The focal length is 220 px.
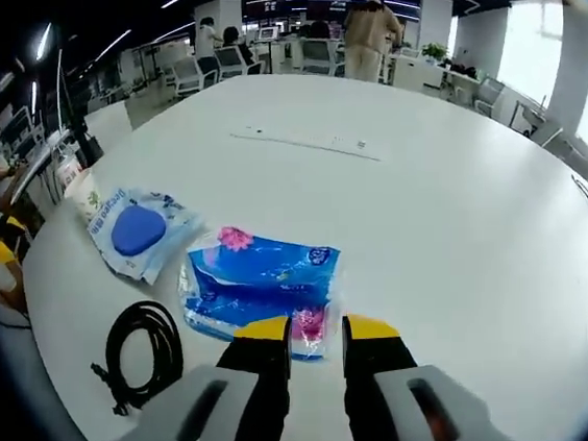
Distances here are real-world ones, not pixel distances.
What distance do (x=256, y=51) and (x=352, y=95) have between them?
3.293m

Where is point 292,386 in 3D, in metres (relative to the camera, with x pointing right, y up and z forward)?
(-0.004, -0.126, 0.134)

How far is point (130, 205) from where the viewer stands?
27.0 cm

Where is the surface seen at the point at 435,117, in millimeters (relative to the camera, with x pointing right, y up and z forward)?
(389, 290, 474)

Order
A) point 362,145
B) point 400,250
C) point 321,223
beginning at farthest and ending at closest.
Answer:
point 362,145 > point 321,223 > point 400,250

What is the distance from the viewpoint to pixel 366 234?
22.8cm

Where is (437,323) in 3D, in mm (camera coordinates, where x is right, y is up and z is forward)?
(127, -95, 152)

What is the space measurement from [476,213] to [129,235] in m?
0.476

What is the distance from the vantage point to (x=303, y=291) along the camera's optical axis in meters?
0.157

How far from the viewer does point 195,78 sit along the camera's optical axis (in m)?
2.316

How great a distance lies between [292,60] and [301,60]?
302.5 centimetres

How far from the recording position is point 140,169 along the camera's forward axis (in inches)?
14.22

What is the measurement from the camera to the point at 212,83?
246.0 centimetres

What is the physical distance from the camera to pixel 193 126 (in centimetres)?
46.9

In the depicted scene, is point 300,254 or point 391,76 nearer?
point 300,254

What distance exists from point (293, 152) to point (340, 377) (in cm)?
31.3

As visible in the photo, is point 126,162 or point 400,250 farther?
point 126,162

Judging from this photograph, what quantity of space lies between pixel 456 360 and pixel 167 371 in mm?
250

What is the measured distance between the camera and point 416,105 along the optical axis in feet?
1.731

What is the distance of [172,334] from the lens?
6.30 inches

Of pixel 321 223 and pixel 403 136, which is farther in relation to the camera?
pixel 403 136

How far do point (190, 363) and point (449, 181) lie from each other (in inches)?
15.97

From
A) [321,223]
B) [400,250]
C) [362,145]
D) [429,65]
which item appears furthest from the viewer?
[429,65]
